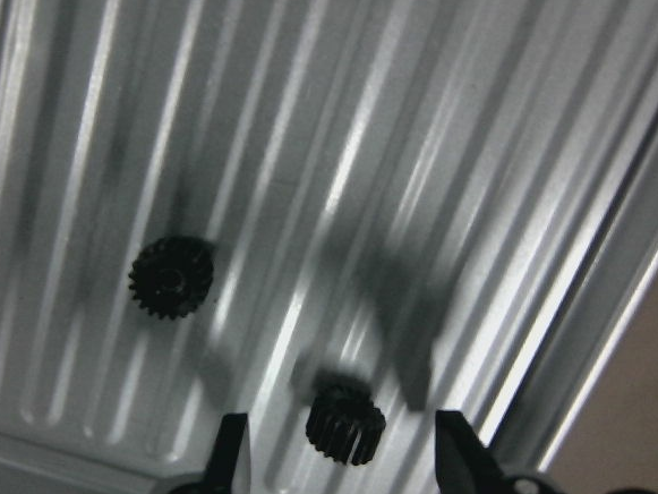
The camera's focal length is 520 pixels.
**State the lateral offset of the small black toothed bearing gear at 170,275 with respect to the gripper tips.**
4.8 cm left

